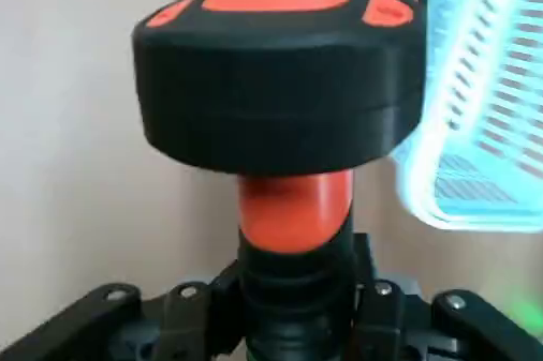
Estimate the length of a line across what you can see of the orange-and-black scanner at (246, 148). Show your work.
Actual size ≈ 4.8 cm
Opposite edges: (157, 148), (392, 148)
Size in the image = 392 - 157 = 235 px
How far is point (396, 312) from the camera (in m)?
0.099
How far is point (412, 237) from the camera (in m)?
0.620
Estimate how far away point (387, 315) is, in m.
0.097
